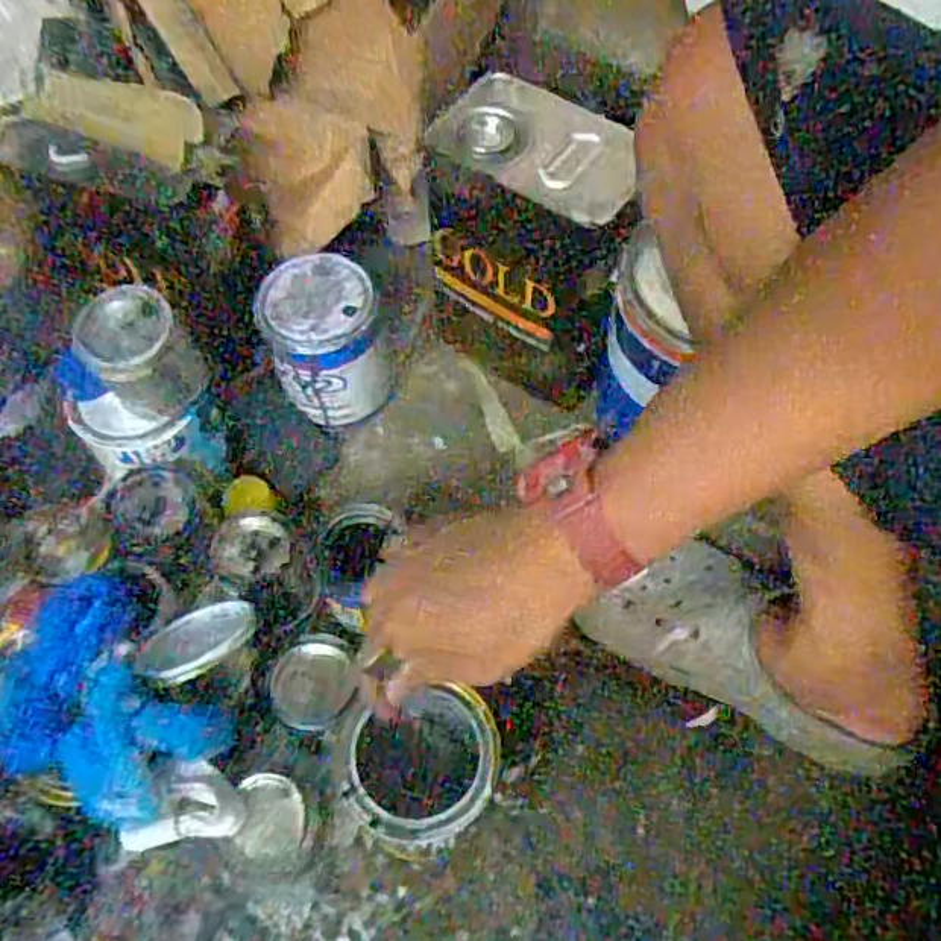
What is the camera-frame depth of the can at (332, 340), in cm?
76.6
